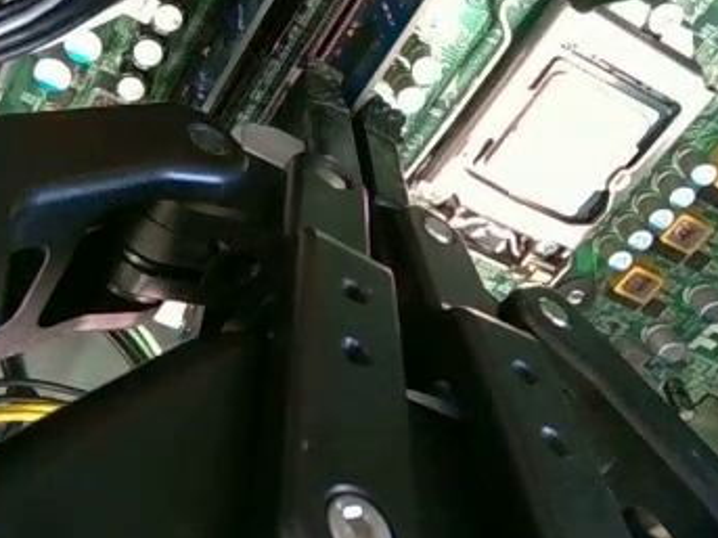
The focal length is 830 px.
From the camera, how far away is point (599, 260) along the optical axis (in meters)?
0.224

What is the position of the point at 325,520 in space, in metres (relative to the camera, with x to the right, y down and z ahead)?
(-0.003, 0.019, 0.066)

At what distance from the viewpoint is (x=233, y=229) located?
11.3 cm

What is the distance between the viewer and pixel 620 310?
0.782 ft

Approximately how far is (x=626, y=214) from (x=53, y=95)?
0.140 metres

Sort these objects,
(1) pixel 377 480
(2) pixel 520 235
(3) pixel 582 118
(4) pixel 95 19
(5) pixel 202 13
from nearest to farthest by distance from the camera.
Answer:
(1) pixel 377 480 → (4) pixel 95 19 → (5) pixel 202 13 → (3) pixel 582 118 → (2) pixel 520 235

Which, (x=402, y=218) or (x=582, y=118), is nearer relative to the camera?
(x=402, y=218)

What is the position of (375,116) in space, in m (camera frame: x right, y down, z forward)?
(0.003, -0.029, 0.159)

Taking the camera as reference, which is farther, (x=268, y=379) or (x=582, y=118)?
(x=582, y=118)

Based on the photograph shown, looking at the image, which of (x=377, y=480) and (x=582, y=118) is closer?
(x=377, y=480)

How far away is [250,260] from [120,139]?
0.023 metres

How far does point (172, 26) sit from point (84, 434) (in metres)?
0.110

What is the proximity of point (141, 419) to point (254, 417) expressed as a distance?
0.037ft

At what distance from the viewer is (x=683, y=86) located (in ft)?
0.623

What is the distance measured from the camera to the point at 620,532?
82mm

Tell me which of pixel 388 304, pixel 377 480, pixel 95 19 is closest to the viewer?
pixel 377 480

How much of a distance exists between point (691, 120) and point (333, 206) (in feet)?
0.371

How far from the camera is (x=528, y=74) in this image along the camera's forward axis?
0.600 ft

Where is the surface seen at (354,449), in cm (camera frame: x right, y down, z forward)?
(-0.1, 1.5, 7.4)

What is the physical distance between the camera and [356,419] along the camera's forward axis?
78mm

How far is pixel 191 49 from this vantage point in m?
0.166

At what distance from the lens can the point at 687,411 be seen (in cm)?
25.4
